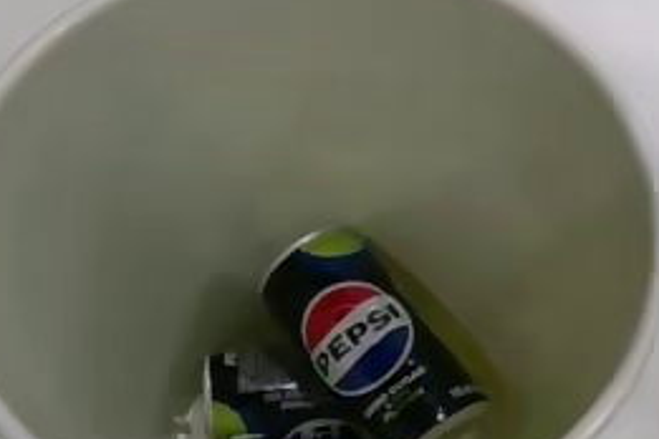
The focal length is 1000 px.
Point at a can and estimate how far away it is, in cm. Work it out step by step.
Location: (374, 357)
Opposite edges: (326, 387), (420, 315)
Size in pixels = √((420 − 326)² + (387 − 315)²) = 118 px
True size ≈ 4.9 cm
Depth = focal length × true size / size in pixels = 1000 × 4.9 / 118 = 41.5 cm
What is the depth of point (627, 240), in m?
0.31
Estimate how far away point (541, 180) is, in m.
0.36
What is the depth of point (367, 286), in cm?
41.2
